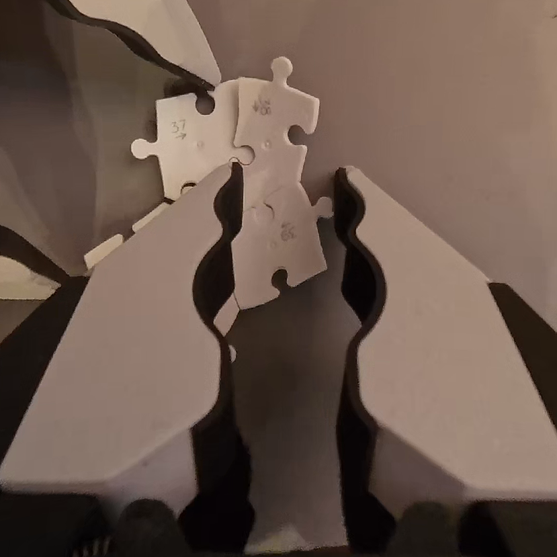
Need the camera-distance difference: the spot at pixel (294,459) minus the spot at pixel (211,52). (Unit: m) 0.022 m
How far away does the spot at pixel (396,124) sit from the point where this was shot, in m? 0.149 m
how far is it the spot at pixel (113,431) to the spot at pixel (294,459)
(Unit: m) 0.100 m
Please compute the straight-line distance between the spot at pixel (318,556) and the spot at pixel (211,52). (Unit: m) 0.125 m
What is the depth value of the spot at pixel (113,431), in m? 0.071 m
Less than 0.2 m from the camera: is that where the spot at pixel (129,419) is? Yes
